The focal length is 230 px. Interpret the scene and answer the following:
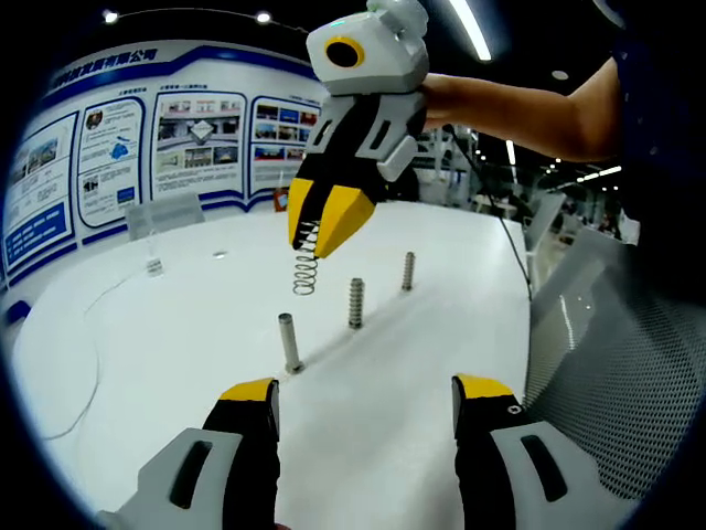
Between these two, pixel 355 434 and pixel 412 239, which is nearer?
pixel 355 434

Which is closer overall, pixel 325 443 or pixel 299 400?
pixel 325 443

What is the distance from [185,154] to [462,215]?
223.9 centimetres

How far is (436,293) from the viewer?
347 mm

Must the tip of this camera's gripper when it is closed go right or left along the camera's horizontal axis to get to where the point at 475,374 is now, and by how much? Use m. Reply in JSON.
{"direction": "right", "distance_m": 0.108}

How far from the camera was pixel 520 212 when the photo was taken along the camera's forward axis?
3067 millimetres

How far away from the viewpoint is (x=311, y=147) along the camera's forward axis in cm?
15.1

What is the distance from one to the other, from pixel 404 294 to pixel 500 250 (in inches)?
17.99

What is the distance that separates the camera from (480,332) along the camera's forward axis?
25.3 centimetres

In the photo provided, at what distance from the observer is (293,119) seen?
218.1cm

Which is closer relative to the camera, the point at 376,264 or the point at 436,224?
the point at 376,264

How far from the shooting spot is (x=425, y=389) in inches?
7.04

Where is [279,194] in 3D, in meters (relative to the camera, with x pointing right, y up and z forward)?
(-0.383, 0.366, 1.031)

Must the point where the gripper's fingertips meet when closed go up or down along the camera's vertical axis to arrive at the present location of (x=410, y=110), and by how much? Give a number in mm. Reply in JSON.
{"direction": "up", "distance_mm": 163}

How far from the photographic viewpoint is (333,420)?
14.8 centimetres

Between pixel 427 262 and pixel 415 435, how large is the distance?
0.38 m

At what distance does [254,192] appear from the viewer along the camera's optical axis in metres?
2.17

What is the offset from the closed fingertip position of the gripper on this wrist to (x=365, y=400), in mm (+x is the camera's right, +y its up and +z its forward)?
(1, -45, 53)

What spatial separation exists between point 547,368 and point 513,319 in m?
0.10

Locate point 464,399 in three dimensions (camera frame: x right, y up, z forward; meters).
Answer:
(0.045, -0.054, 0.082)

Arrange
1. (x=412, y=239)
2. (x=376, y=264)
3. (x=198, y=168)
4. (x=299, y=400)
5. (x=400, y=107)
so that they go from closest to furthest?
1. (x=400, y=107)
2. (x=299, y=400)
3. (x=376, y=264)
4. (x=412, y=239)
5. (x=198, y=168)

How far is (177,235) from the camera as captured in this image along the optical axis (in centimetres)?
65.0

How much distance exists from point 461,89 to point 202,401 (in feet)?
1.15

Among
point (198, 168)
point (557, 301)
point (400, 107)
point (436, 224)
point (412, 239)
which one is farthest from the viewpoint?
point (198, 168)

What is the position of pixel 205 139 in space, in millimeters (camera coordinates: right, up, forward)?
(-1390, 1189, 1522)

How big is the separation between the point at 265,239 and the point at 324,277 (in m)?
0.31

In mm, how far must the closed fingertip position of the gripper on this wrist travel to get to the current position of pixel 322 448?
69
